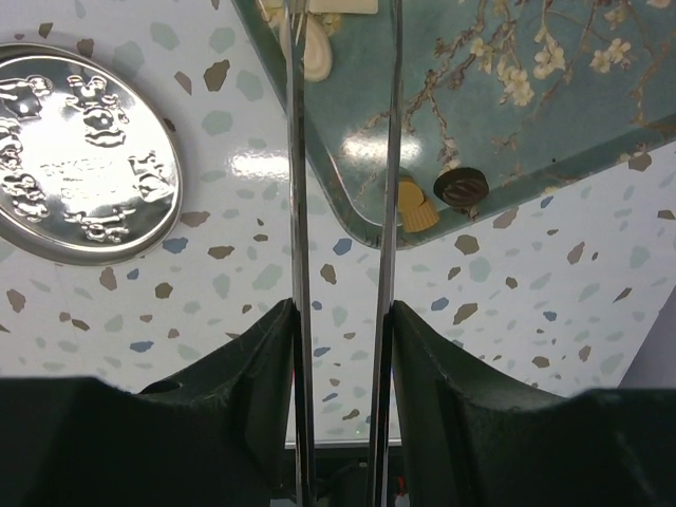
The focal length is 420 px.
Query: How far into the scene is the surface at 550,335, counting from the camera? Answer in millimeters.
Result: 380 mm
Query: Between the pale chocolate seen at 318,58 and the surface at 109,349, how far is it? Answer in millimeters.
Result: 279 mm
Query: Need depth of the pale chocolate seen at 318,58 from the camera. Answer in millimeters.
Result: 230 mm
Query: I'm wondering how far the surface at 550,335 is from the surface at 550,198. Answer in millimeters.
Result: 140 mm
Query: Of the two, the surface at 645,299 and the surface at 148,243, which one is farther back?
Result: the surface at 645,299
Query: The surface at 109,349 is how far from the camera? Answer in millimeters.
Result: 338 mm
